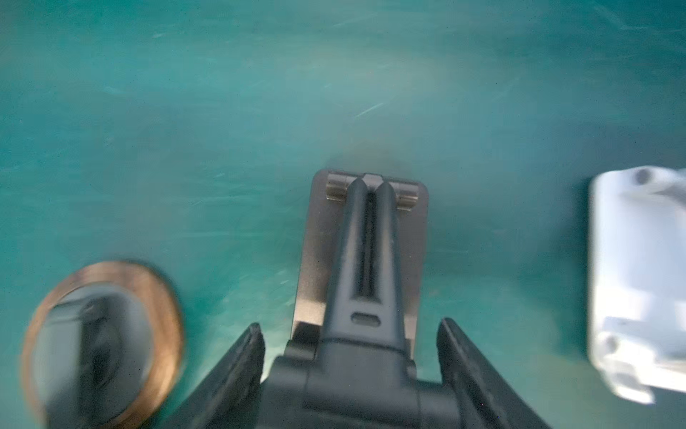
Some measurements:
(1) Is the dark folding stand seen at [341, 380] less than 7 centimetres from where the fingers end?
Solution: Yep
